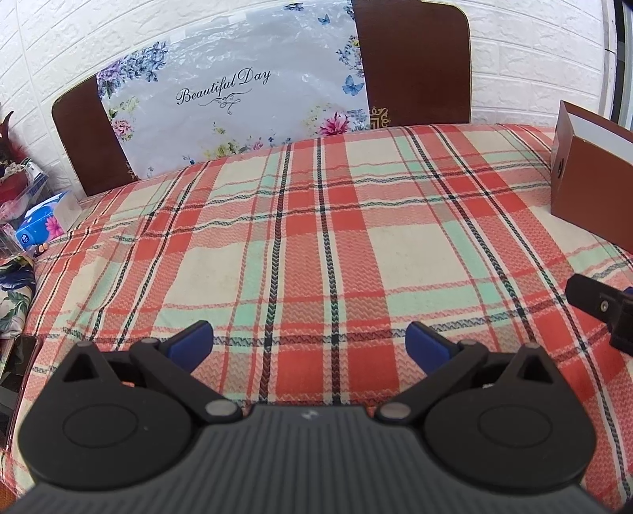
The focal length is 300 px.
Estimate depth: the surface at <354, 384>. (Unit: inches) 6.7
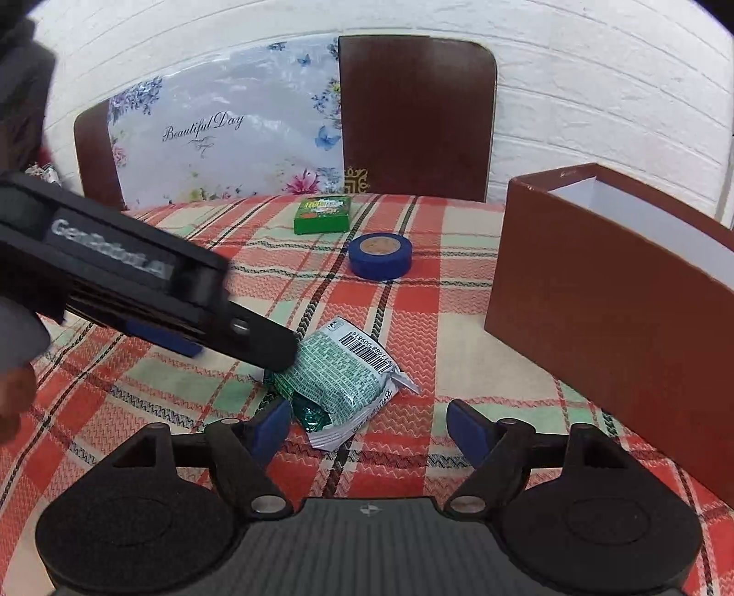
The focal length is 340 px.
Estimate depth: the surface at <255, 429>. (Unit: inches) 3.8
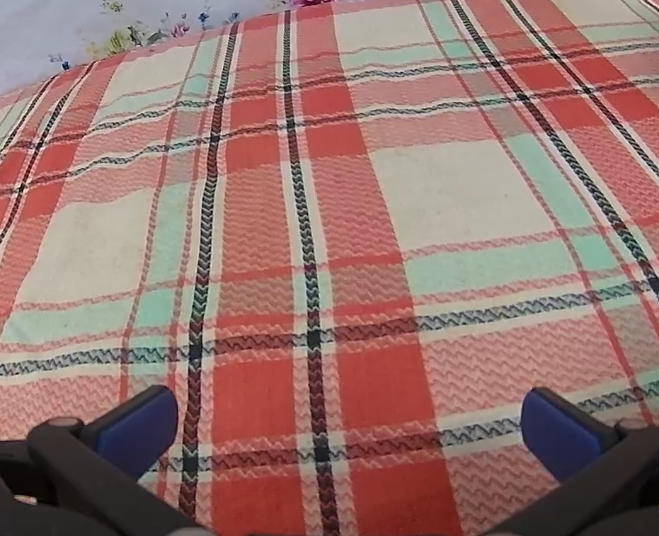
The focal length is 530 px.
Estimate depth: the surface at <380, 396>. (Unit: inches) 7.1
